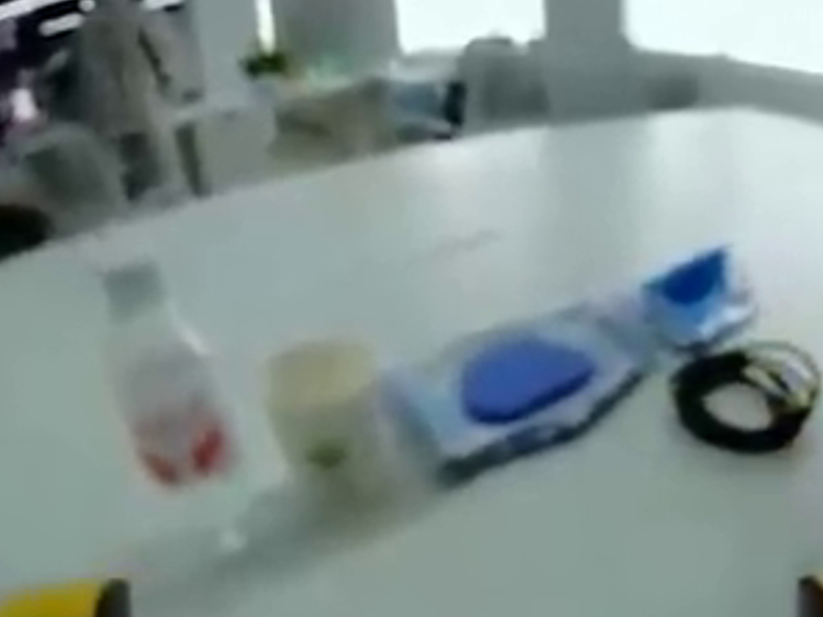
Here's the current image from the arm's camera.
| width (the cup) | 6.1 cm |
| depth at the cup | 31.5 cm |
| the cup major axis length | 9.6 cm |
